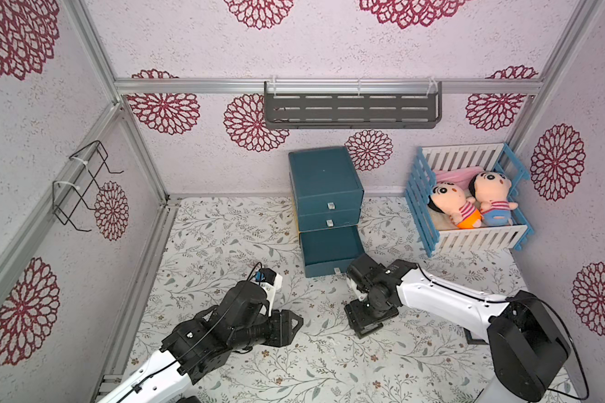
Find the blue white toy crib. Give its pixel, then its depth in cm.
(461, 197), 104.5 cm
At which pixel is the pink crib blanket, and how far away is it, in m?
(463, 176), 1.148 m
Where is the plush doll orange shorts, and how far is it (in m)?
(464, 211), 1.043 m
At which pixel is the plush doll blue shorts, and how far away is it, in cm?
(490, 189), 104.2 cm
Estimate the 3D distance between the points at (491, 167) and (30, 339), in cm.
135.5
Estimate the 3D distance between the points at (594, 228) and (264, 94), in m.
0.889
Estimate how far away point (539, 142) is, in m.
1.007
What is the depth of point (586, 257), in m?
0.839
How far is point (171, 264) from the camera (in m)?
1.059
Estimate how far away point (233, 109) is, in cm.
102.8
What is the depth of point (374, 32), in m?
0.863
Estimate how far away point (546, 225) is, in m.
0.993
